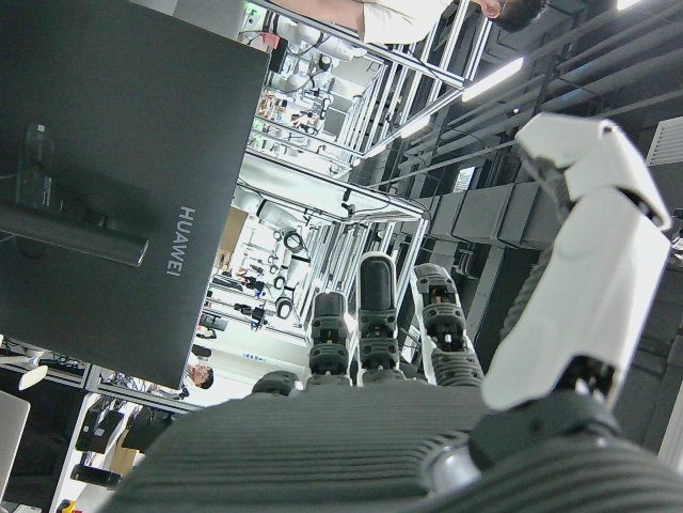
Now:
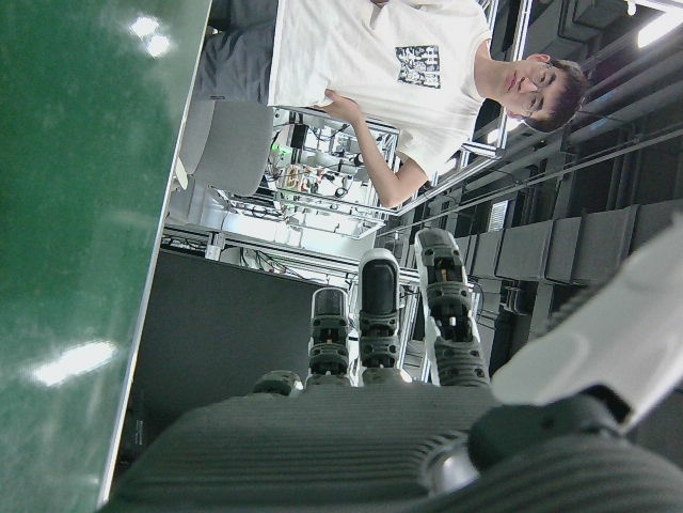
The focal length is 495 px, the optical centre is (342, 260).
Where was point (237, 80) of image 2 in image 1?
out of view
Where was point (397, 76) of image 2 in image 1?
out of view
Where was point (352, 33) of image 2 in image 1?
out of view
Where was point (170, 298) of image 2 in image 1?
[89, 36]
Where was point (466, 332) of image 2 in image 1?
moved
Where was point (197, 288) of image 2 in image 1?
[118, 28]
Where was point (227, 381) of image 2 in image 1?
[142, 139]
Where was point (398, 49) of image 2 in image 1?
out of view
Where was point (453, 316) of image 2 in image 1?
moved
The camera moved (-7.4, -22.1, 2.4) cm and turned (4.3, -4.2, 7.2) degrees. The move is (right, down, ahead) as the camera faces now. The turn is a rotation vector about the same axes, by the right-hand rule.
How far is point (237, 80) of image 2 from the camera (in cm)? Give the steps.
In image 1: out of view, so can't triangulate
Depth ~ 128.8 cm
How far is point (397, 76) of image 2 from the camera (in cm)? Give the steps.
In image 1: out of view, so can't triangulate
Depth ~ 131.8 cm
